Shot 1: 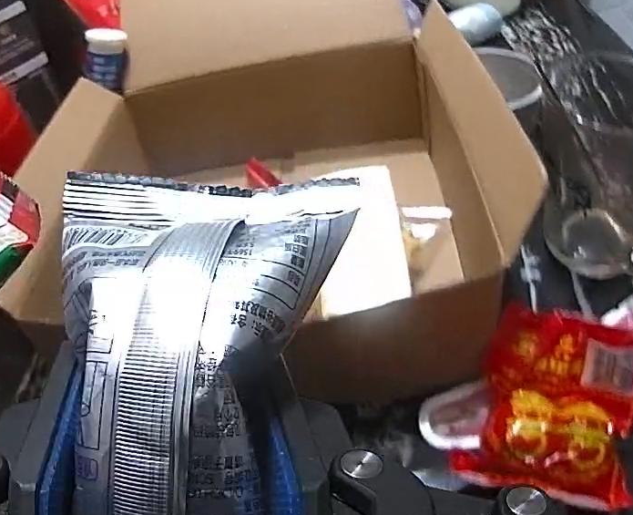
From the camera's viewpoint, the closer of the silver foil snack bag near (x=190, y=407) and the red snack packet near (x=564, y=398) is the silver foil snack bag.
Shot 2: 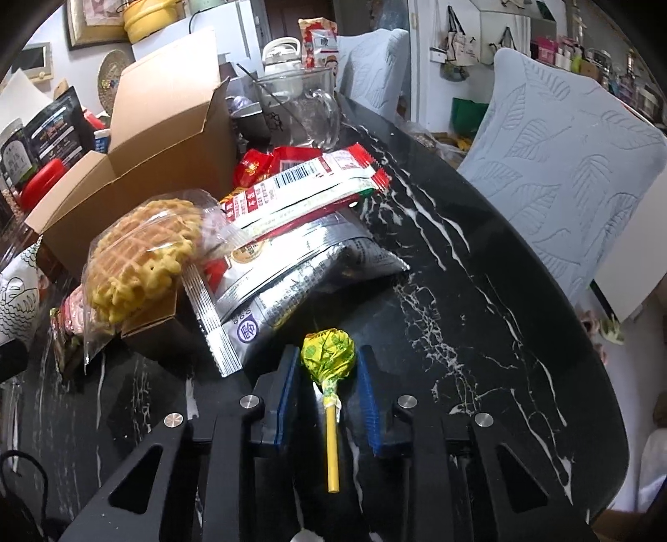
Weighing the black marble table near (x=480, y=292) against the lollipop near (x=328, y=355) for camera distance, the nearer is the lollipop.
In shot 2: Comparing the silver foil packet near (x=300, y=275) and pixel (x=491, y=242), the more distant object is pixel (x=491, y=242).
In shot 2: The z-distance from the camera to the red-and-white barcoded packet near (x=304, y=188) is 15 centimeters.
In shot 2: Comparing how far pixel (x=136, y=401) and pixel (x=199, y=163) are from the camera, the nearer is pixel (x=136, y=401).
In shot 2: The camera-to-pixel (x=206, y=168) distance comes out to 18 centimeters.
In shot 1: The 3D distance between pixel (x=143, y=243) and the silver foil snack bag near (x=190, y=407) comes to 3 centimeters.
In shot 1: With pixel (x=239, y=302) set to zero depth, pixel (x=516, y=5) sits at 50 centimeters.
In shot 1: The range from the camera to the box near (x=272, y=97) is 42 centimeters.
